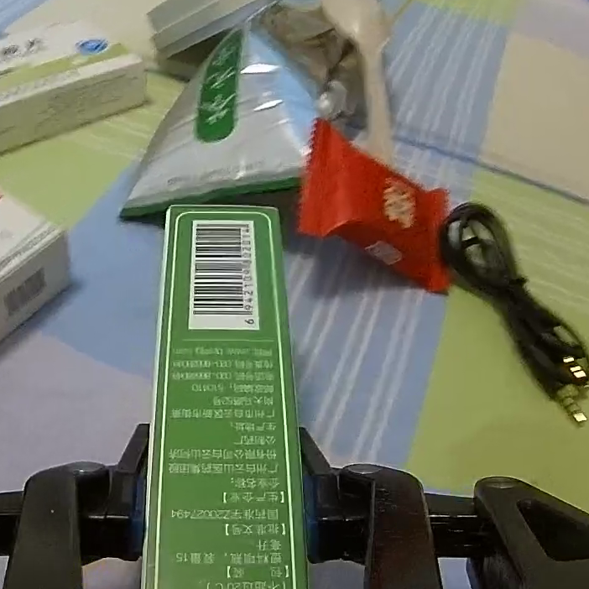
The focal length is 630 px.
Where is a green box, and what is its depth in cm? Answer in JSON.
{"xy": [224, 545], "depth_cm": 9.7}
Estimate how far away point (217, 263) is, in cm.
14.2
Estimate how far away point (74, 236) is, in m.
0.245
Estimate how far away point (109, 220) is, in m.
0.251
